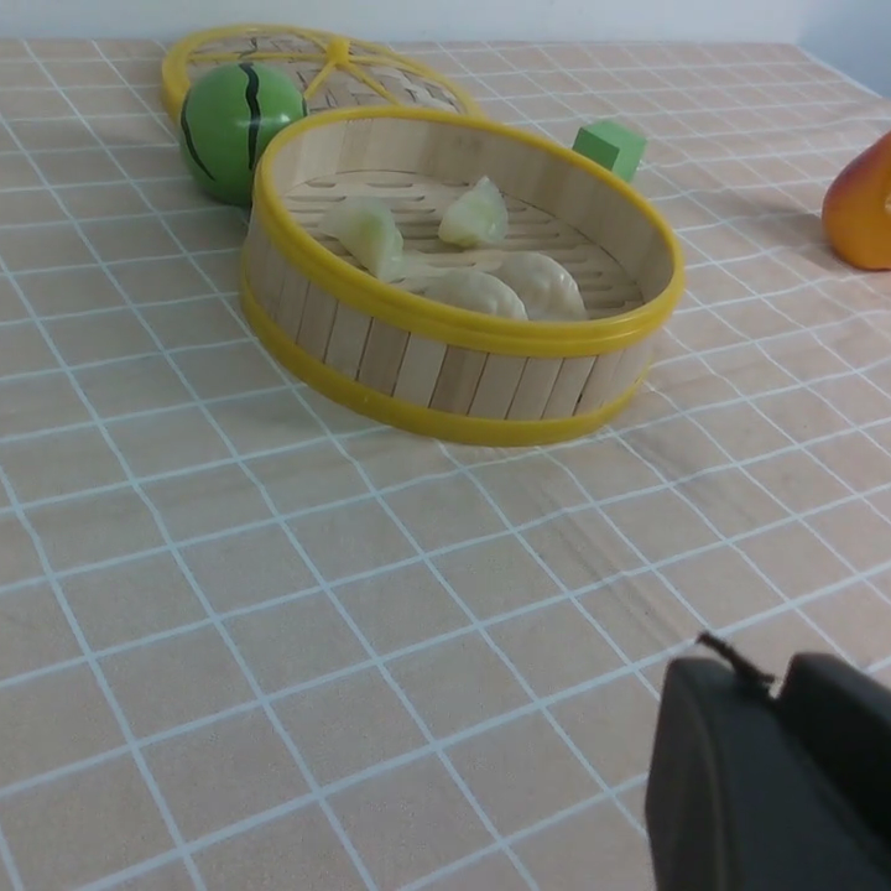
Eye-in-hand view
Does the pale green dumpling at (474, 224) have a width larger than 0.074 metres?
no

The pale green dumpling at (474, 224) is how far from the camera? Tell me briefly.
Around 0.600 metres.

